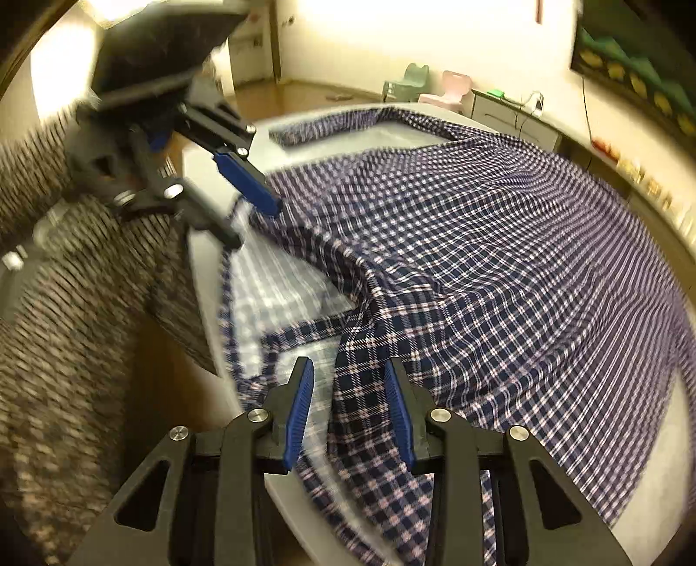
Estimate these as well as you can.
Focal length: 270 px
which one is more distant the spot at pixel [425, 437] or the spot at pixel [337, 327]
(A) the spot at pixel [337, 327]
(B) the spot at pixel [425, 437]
(A)
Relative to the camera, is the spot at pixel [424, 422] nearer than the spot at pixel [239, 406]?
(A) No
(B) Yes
(B)
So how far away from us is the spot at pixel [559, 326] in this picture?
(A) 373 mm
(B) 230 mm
(B)
